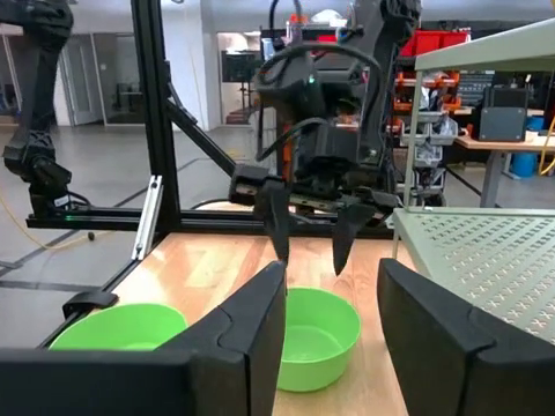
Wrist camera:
pixel (x=487, y=46) to pixel (x=51, y=304) dist (metres) = 2.5
pixel (x=39, y=303) to pixel (x=54, y=251) dist (metres) = 0.8
pixel (x=354, y=179) to pixel (x=15, y=154) dist (metres) = 0.6
less depth (pixel (x=39, y=303) vs pixel (x=354, y=179)) = pixel (x=354, y=179)
